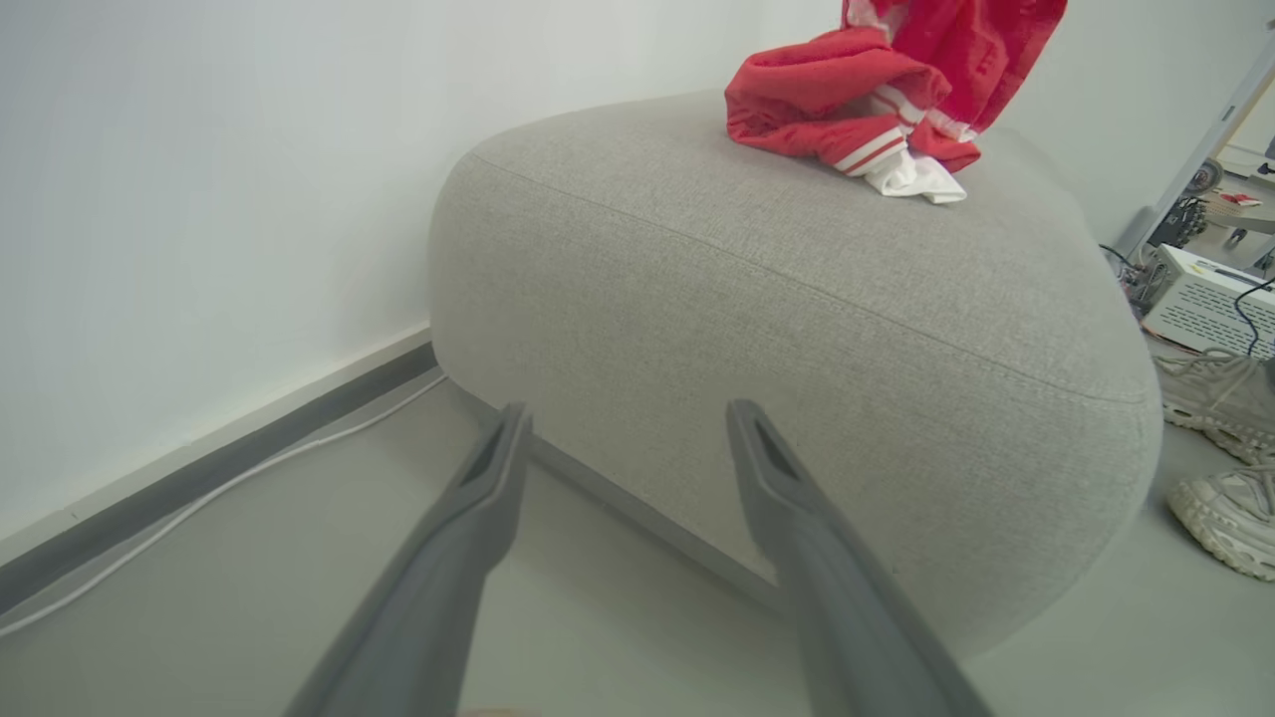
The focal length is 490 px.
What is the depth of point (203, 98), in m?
0.345
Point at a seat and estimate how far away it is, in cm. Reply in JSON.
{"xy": [797, 328], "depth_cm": 28.8}
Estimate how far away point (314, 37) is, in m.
0.386
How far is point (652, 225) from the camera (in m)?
0.328
